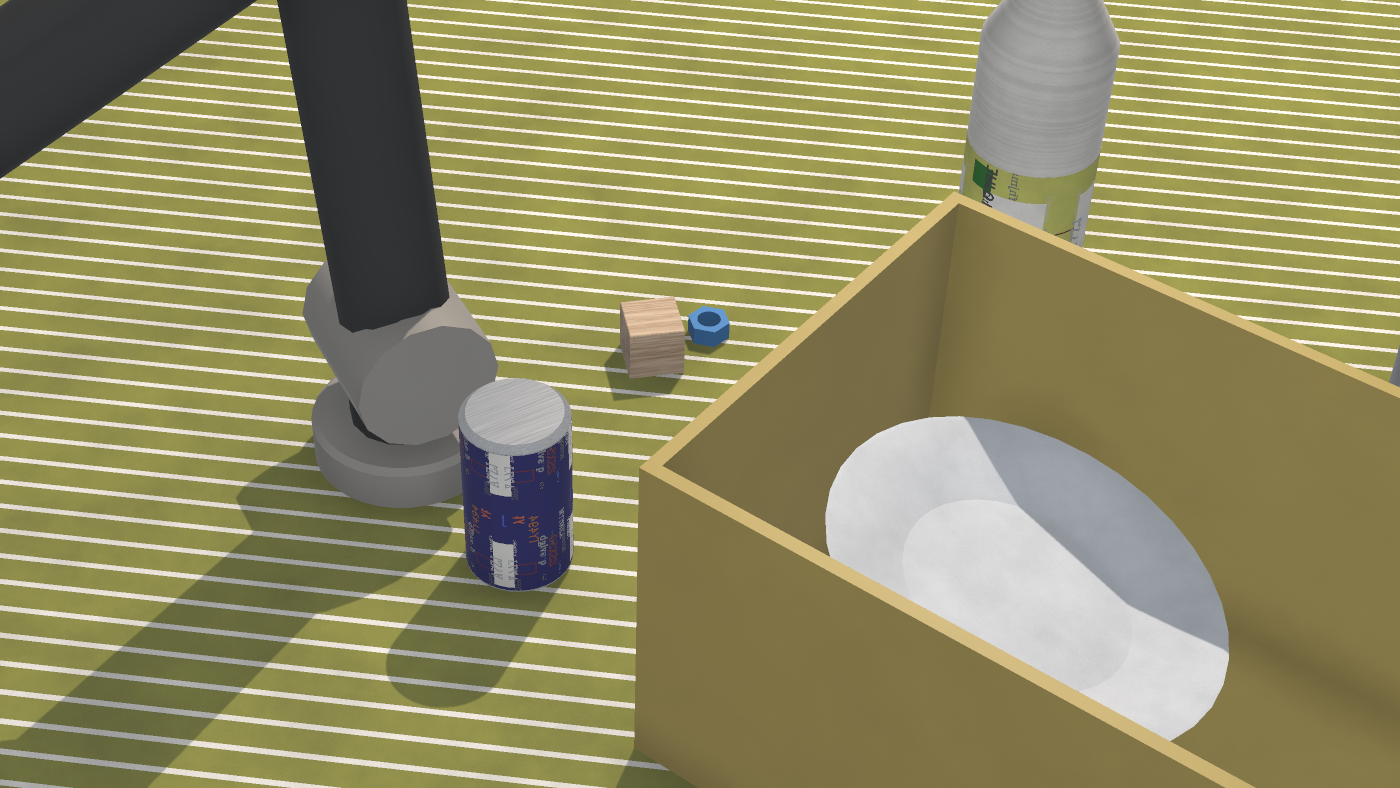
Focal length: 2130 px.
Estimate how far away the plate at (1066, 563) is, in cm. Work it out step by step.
Real size ~ 23.1 cm
Edge pixels: (855, 449), (1228, 651)
Size in the image = sqrt((1228 - 855)**2 + (651 - 449)**2) = 424 px
Depth = focal length * real size / size in the image = 2130 * 23.1 / 424 = 116.0 cm
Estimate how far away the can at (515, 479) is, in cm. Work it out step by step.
Real size ~ 13.2 cm
Edge pixels: (514, 378), (518, 591)
Size in the image = sqrt((518 - 514)**2 + (591 - 378)**2) = 213 px
Depth = focal length * real size / size in the image = 2130 * 13.2 / 213 = 132.0 cm
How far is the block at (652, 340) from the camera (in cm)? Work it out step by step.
Real size ~ 5.2 cm
Edge pixels: (648, 299), (656, 375)
Size in the image = sqrt((656 - 648)**2 + (375 - 299)**2) = 76 px
Depth = focal length * real size / size in the image = 2130 * 5.2 / 76 = 145.7 cm
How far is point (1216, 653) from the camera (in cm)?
116.3
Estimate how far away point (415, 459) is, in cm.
133.0
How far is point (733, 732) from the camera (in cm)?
113.8
